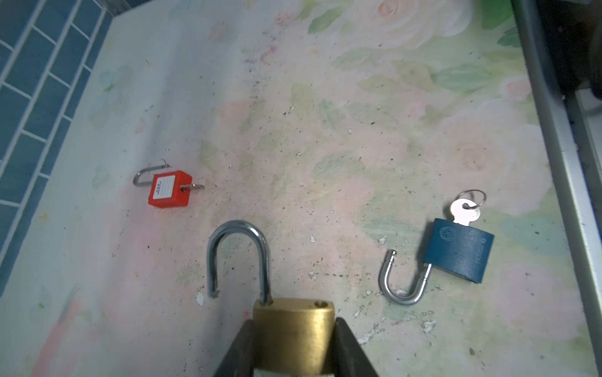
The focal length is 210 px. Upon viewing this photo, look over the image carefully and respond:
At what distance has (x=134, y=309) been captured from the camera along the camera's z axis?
254 millimetres

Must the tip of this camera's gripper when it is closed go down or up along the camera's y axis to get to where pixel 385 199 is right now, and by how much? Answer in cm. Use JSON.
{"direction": "up", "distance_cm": 5.6}

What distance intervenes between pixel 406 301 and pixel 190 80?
0.401 meters

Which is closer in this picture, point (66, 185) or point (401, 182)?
point (401, 182)

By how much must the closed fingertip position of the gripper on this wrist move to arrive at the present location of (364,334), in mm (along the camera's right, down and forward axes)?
(60, 46, 78)

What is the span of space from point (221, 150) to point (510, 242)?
298mm

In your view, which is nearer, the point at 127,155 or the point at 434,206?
the point at 434,206

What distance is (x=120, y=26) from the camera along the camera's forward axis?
47.2cm

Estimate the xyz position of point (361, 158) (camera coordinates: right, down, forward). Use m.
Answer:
(0.069, -0.044, 0.212)

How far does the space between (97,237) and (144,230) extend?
0.096 metres

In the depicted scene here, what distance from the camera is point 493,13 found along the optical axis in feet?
0.687

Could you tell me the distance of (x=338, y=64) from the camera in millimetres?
253

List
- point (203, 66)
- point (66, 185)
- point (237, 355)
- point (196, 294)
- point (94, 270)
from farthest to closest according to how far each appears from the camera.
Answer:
point (66, 185) > point (203, 66) > point (94, 270) > point (196, 294) > point (237, 355)

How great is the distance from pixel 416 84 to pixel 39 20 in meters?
0.688

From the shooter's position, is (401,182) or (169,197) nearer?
(401,182)

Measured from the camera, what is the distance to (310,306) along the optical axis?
9.0cm

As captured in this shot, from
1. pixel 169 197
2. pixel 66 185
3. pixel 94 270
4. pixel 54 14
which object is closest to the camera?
pixel 169 197

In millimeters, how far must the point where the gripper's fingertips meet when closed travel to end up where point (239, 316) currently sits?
136

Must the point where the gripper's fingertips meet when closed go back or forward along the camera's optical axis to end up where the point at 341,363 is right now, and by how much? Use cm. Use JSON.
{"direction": "back", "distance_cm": 2.0}

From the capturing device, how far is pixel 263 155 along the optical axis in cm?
25.2

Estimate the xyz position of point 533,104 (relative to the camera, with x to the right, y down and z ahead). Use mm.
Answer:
(202, -80, 178)

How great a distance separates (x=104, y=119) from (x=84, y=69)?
203 millimetres

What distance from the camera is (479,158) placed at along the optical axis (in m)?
0.179

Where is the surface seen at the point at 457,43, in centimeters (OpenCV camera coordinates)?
(16.6, -15.2, 21.3)

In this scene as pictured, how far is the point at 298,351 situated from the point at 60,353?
38.3cm

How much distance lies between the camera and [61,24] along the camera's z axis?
0.444 metres

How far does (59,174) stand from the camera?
39.3cm
